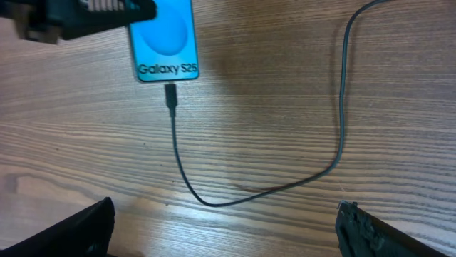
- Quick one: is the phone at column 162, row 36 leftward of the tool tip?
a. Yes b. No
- a
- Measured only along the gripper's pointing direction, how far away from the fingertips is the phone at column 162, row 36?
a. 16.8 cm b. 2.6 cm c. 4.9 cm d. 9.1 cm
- a
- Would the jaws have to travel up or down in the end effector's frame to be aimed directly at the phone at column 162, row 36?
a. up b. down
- a
